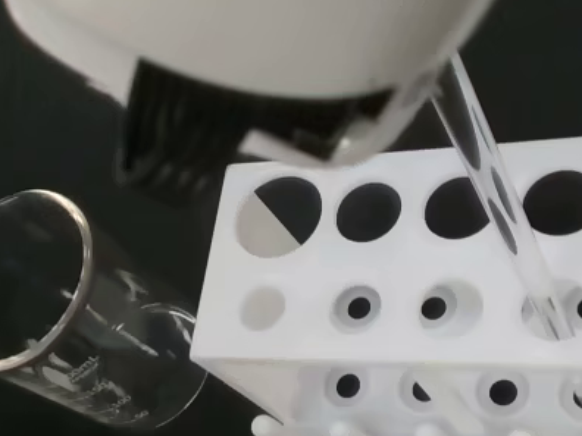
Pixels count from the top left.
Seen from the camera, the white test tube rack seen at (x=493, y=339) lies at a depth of 24 centimeters.
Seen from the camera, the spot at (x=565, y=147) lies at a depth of 26 centimeters.
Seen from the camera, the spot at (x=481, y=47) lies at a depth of 40 centimeters.
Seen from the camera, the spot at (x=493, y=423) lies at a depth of 32 centimeters.
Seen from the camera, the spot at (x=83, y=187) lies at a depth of 46 centimeters.
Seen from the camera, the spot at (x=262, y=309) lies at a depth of 29 centimeters.
